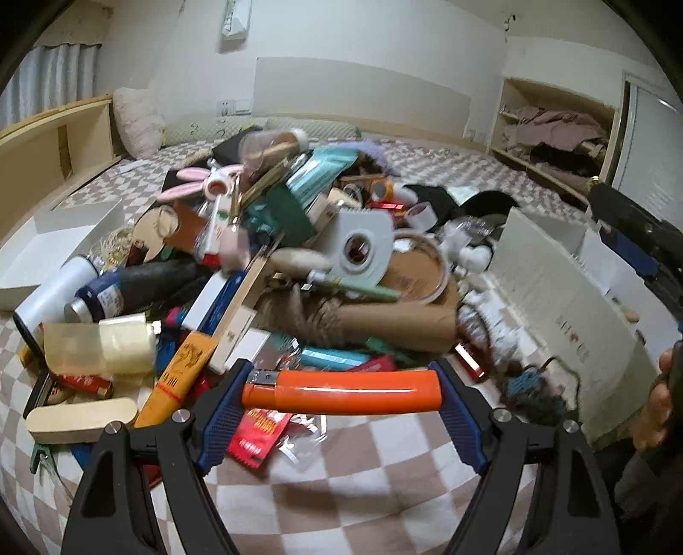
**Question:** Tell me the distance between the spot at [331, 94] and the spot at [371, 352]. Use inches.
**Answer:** ~48.3 inches

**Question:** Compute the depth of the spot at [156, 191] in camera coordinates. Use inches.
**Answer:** 18.9 inches or so.

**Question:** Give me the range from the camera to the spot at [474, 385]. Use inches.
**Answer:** Roughly 8.3 inches from the viewpoint.

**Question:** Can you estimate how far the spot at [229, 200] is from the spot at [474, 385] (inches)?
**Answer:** The distance is about 12.0 inches.

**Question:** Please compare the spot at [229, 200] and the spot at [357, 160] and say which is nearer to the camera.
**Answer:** The spot at [229, 200] is closer to the camera.

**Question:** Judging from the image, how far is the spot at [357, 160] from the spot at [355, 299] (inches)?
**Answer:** Straight line: 12.1 inches.

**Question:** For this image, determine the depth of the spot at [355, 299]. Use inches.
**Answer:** It's roughly 9.1 inches from the lens.

